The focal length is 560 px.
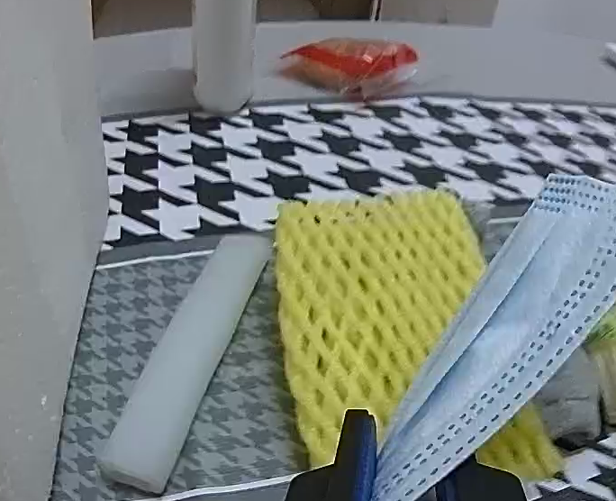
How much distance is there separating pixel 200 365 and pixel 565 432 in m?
0.118

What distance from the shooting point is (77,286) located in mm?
190

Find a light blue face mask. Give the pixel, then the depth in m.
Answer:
[525,305], 0.103 m

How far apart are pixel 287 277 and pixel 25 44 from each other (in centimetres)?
10.7

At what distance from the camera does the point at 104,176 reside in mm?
231

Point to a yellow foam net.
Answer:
(372, 305)

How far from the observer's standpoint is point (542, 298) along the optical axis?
0.332 feet

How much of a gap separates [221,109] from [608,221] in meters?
0.251

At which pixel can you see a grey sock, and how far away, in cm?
(570, 395), 15.8 cm

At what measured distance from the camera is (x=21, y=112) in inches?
5.25

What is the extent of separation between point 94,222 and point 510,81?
0.318 m

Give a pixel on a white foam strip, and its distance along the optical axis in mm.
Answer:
(187, 368), 172 mm

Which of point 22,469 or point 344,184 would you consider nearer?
point 22,469

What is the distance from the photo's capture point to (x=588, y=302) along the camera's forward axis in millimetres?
93

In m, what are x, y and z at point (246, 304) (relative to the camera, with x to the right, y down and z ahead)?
(-0.023, 0.020, 0.205)

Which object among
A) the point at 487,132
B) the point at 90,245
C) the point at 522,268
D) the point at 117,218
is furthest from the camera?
the point at 487,132

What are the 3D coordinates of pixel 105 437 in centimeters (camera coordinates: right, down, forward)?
(-6.6, 5.7, 16.0)

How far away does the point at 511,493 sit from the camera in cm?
8.3

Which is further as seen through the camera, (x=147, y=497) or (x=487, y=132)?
(x=487, y=132)

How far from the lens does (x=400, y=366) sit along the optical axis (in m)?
0.155

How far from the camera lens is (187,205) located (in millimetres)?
251
